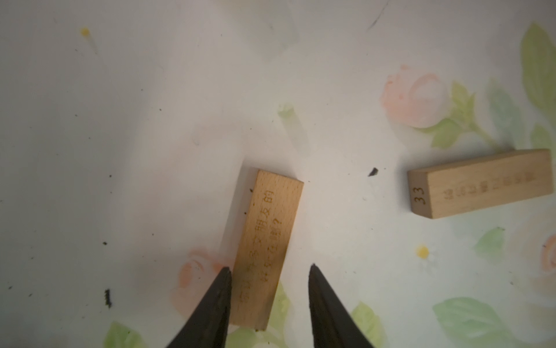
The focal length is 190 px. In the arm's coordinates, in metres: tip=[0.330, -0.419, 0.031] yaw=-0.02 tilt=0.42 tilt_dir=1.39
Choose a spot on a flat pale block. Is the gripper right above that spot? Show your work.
Flat pale block: at (268, 232)
Spot straight below the gripper: (271, 271)
Error right in the picture ≈ -0.001 m
Error up in the picture ≈ 0.020 m
Picture right, in the arm's axes = (cos(yaw), sin(yaw)) = (cos(-0.02), sin(-0.02)) = (1.000, -0.020)
Picture up, in the arm's axes = (-sin(yaw), cos(yaw)) = (0.020, 1.000)
Move = error right × picture right + error up × picture up = -0.001 × (1.000, -0.020) + 0.020 × (0.020, 1.000) = (-0.001, 0.020) m
New position = tip + move = (0.330, -0.419) + (-0.001, 0.020) = (0.329, -0.399) m
Length of the move = √((-0.001)² + 0.020²) = 0.02002 m
Lined up (within 0.02 m)? 0.02002 ≥ 0.02, so no
